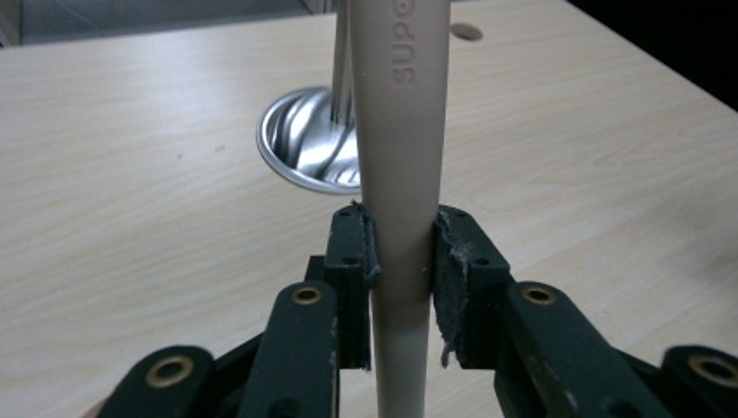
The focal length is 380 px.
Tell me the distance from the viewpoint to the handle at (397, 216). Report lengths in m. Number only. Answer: 0.092
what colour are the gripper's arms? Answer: They're a very dark, nearly black colour.
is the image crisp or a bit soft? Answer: A bit soft and grainy
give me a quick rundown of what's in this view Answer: The gripper's jaws are closed on a long upright handle with raised lettering near the top. Behind it, a round shiny metal piece sits over a wood-grain tabletop.
